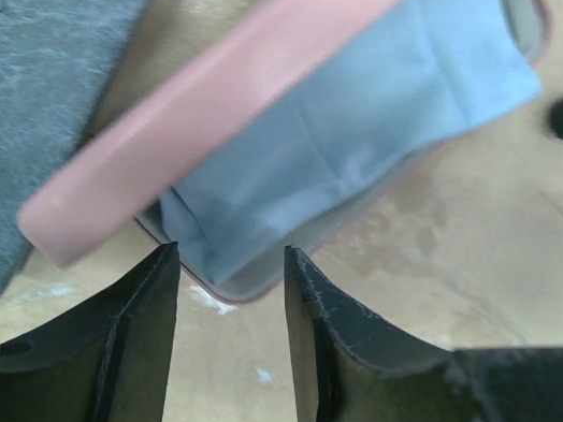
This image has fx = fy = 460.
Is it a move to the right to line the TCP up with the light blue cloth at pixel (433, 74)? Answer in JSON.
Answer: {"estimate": true}
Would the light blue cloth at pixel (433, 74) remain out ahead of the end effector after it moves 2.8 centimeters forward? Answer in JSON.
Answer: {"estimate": true}
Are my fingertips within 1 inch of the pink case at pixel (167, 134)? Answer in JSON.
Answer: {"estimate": false}
